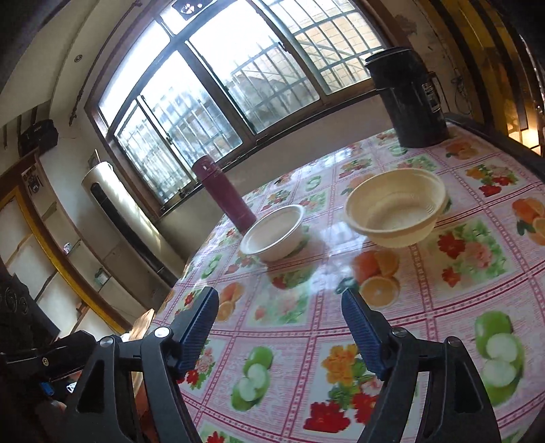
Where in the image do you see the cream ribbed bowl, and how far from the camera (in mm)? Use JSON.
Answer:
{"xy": [395, 211], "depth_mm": 274}

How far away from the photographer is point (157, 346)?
0.201ft

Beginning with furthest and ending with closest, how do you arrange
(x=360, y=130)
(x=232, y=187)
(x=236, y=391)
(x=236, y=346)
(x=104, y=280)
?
(x=104, y=280)
(x=360, y=130)
(x=232, y=187)
(x=236, y=346)
(x=236, y=391)

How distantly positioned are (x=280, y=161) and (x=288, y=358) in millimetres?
1316

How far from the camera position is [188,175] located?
5.565ft

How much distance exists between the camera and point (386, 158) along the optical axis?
0.428 m

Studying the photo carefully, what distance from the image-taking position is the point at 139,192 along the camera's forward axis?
1818mm

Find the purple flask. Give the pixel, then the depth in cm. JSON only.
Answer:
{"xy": [223, 194], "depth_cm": 52.7}

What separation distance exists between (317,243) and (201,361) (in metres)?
0.259

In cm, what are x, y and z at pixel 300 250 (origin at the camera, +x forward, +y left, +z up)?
(34.2, -3.8, -2.7)

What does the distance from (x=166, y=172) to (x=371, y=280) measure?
2098 mm

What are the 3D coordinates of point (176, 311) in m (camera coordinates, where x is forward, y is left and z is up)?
(0.418, 0.231, -0.176)

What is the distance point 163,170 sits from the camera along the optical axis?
179.3 cm

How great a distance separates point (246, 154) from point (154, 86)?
1.132 meters

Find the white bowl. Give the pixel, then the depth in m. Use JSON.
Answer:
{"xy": [273, 233], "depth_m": 0.414}

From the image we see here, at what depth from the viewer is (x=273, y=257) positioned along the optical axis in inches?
13.41

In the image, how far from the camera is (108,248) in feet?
5.452

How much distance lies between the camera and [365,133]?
3.586ft

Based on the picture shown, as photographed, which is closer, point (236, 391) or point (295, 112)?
point (236, 391)

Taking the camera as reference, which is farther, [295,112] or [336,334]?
[295,112]
